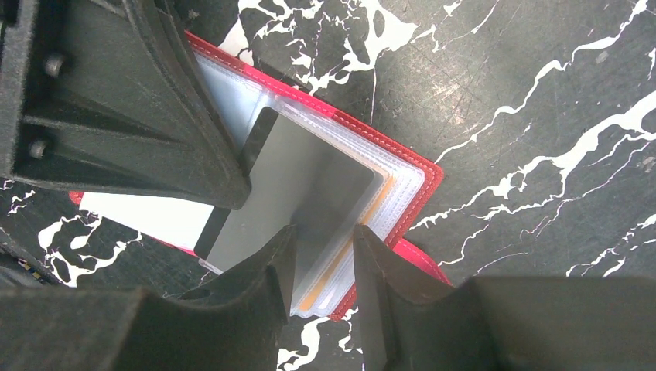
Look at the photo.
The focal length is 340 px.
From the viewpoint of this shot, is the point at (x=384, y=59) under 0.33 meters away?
yep
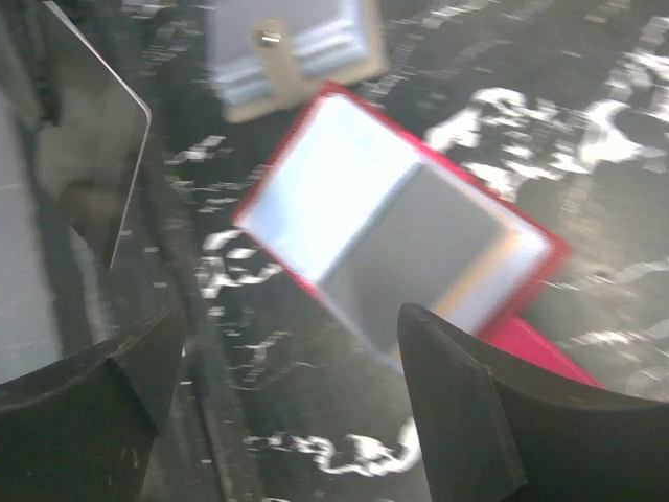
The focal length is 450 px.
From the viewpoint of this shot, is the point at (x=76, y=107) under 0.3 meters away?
yep
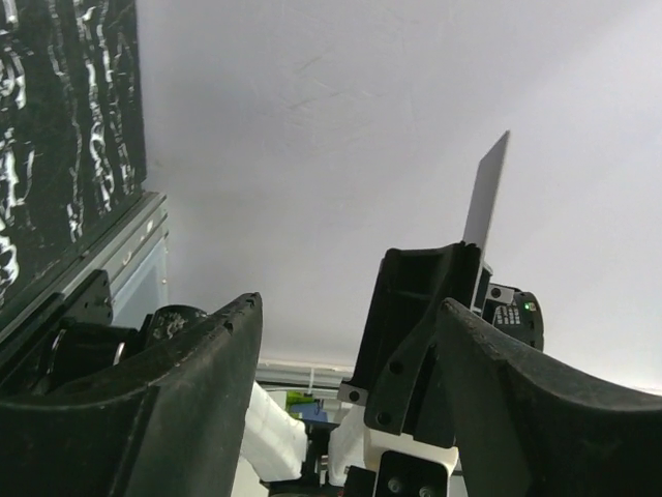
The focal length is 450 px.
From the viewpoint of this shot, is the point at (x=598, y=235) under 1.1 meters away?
yep
